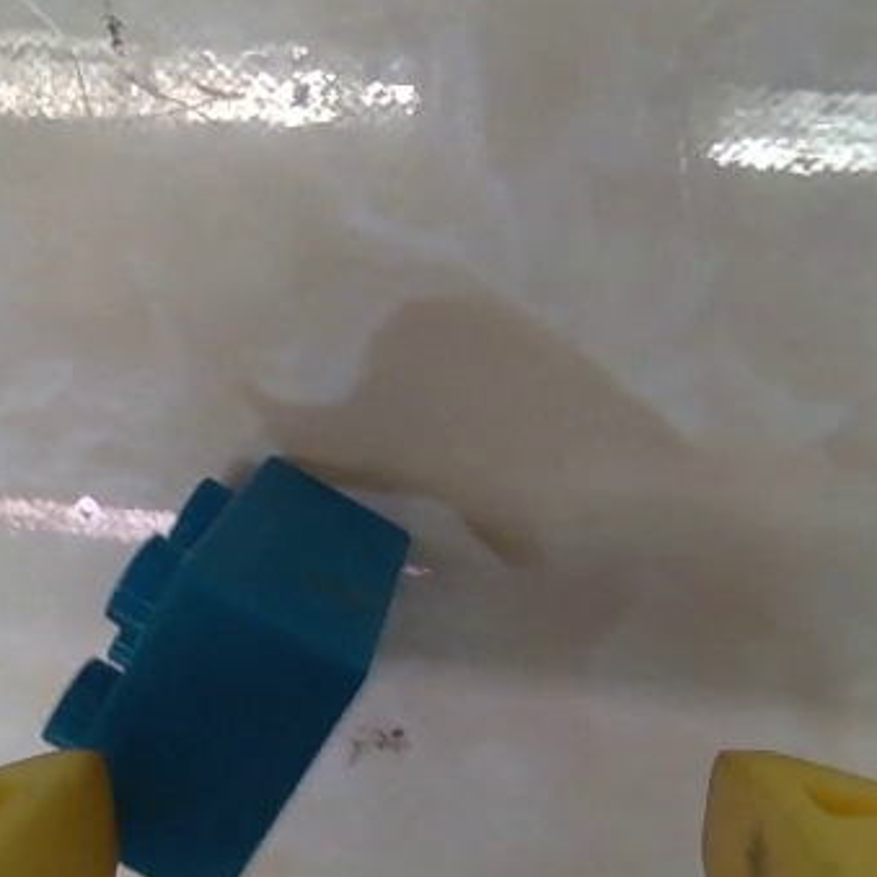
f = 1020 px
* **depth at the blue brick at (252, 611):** 3.5 in
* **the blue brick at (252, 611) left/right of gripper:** Left
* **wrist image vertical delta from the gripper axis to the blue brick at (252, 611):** Up 0.7 in
